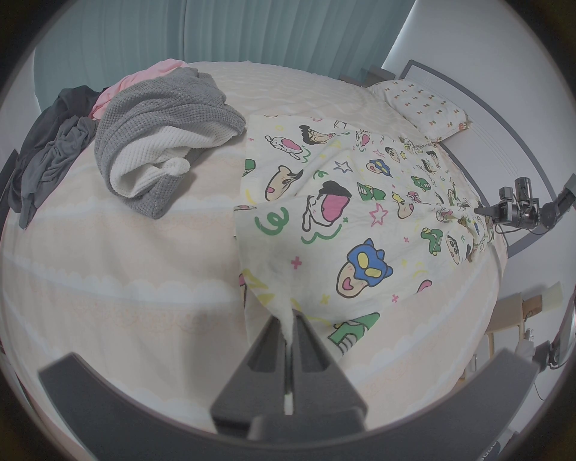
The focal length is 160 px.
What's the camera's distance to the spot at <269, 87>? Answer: 338 millimeters
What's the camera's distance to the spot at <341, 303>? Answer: 96 millimeters
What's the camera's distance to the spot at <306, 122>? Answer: 219 millimeters
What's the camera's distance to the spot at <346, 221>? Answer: 113 millimeters
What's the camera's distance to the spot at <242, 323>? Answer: 89 millimeters
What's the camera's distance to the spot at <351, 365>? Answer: 85 millimeters
